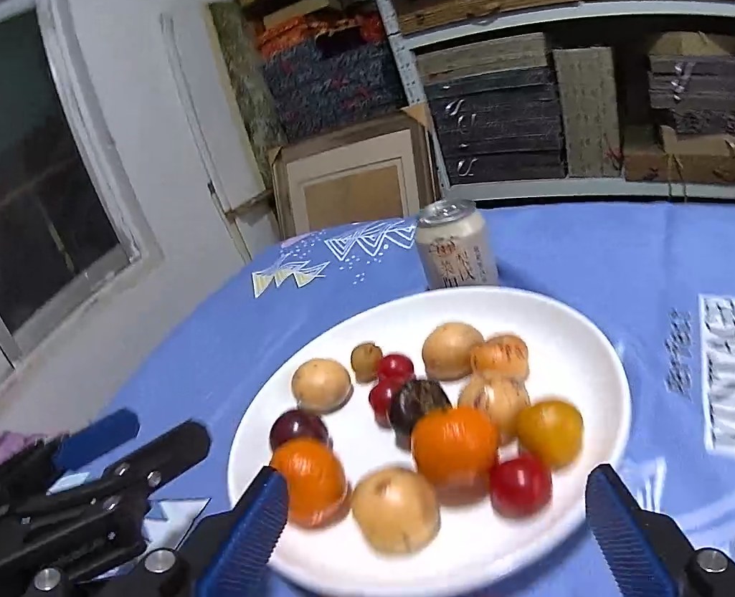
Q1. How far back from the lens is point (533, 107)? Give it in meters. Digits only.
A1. 1.130

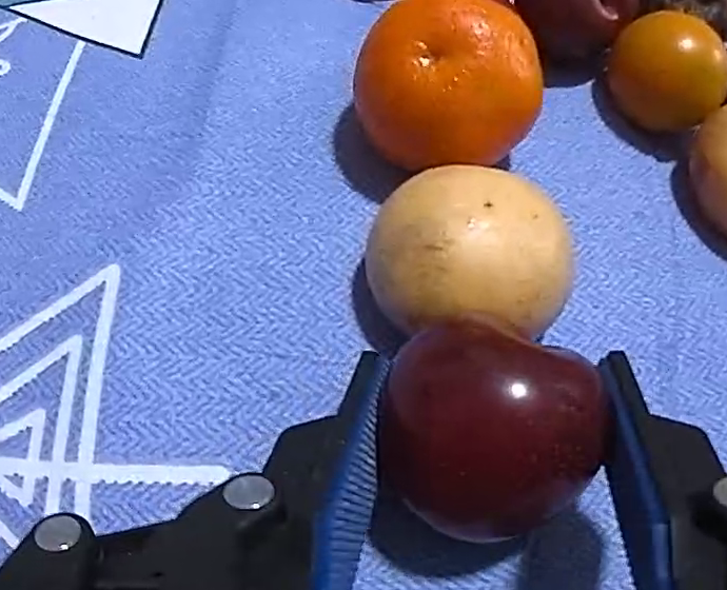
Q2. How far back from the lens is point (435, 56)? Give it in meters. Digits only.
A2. 0.140

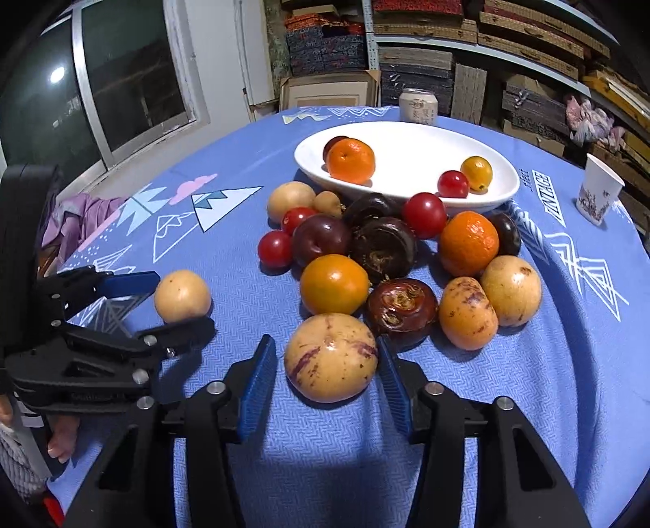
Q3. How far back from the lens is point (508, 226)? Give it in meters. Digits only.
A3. 0.138

